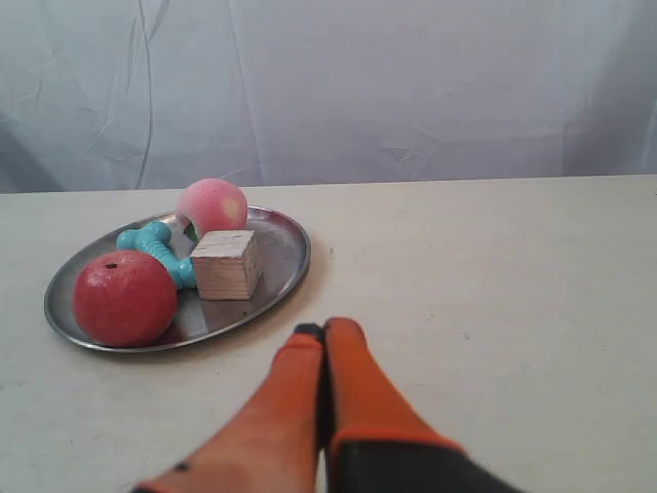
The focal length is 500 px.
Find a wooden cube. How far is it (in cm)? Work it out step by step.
Pixel: (224, 263)
Endpoints: (225, 230), (225, 300)
Span in the image = 300 − 230 = 70 px
Real span ≈ 7.0 cm
Distance = focal length × real span / span in the image = 500 × 7.0 / 70 = 50.0 cm
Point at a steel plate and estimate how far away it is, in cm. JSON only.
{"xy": [282, 269], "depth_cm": 53.1}
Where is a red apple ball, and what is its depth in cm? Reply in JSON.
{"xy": [124, 298], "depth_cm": 41.3}
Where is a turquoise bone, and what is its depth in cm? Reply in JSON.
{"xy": [155, 245], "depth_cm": 55.3}
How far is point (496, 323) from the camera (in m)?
0.430
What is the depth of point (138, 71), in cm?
80.9
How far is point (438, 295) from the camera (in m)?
0.471
